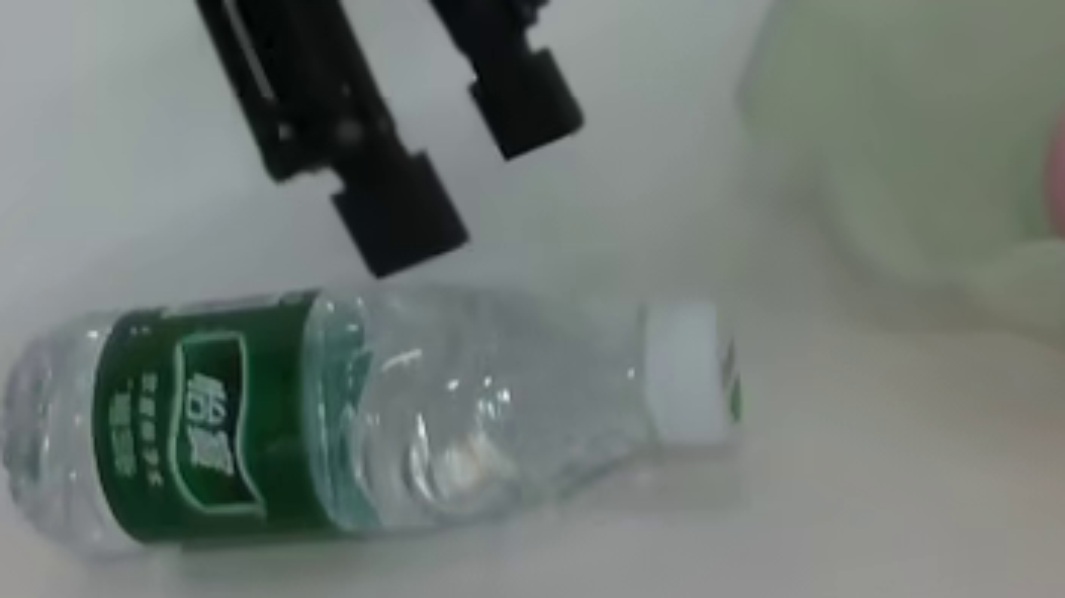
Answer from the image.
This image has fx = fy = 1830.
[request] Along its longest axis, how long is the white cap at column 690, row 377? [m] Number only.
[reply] 0.03
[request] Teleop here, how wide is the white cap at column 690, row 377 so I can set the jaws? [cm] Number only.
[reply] 2
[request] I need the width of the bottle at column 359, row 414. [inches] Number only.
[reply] 2
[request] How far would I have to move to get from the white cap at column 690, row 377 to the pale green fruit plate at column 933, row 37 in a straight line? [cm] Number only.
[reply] 15
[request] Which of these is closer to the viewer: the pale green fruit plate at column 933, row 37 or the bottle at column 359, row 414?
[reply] bottle
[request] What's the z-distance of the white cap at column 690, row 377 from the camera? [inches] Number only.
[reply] 16
